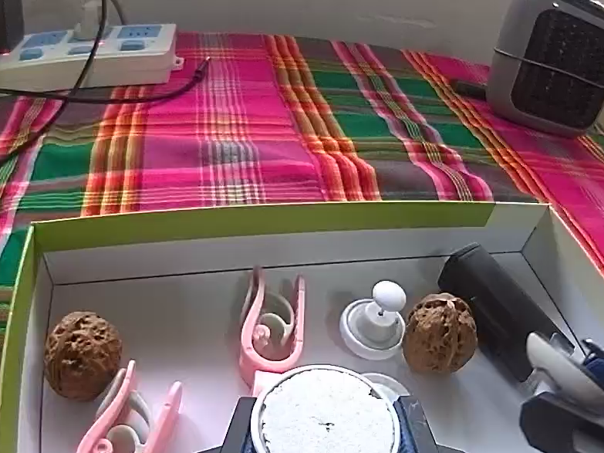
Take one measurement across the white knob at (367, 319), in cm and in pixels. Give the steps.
True size ≈ 2.5 cm
Endpoints: (339, 318), (404, 322)
Apparent size = sqrt((404 - 339)^2 + (322 - 318)^2) = 65 px
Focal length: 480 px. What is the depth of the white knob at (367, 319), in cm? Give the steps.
Depth = focal length * true size / apparent size = 480 * 2.5 / 65 = 18.5 cm
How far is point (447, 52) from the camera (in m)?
0.548
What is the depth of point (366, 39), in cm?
51.7
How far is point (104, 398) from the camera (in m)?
0.149
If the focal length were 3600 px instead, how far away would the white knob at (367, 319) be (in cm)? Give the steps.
Depth = focal length * true size / apparent size = 3600 * 2.5 / 65 = 138.5 cm
